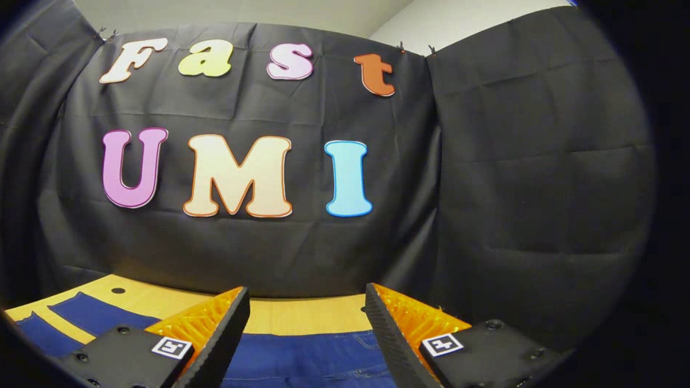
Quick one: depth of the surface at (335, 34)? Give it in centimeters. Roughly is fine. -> 95 centimeters
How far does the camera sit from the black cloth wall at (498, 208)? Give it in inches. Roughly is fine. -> 32 inches
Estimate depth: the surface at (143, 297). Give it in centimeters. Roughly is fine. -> 48 centimeters
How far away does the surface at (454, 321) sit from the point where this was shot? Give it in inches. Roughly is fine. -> 4 inches
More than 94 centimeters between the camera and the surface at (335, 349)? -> nope
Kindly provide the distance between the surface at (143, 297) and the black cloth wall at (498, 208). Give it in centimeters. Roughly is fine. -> 137 centimeters
